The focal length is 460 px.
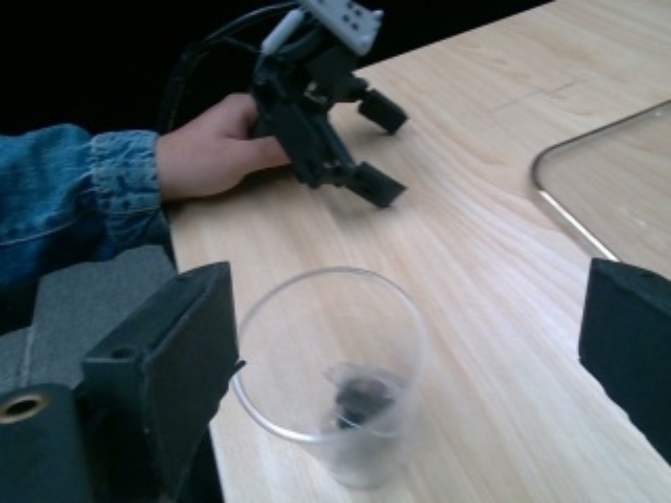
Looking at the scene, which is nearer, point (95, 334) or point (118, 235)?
point (118, 235)

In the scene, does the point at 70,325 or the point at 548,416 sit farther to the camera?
the point at 70,325

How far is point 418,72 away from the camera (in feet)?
1.536

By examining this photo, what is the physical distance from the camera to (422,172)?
361mm

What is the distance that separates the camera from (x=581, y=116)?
1.203ft

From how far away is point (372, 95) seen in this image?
1.240 ft

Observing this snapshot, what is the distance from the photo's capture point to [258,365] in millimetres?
180

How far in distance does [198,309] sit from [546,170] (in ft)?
1.045

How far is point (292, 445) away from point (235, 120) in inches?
9.18

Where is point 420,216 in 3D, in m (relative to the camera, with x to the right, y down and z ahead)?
(0.062, -0.025, 0.328)

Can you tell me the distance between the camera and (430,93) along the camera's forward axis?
438mm

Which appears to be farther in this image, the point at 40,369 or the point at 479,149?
the point at 40,369

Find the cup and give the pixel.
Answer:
(332, 369)

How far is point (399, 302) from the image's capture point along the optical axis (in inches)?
6.95

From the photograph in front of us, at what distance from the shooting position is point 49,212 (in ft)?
1.091

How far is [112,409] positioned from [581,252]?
284mm

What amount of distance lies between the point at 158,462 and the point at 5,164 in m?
0.339

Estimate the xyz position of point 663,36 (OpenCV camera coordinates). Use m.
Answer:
(0.326, -0.214, 0.425)
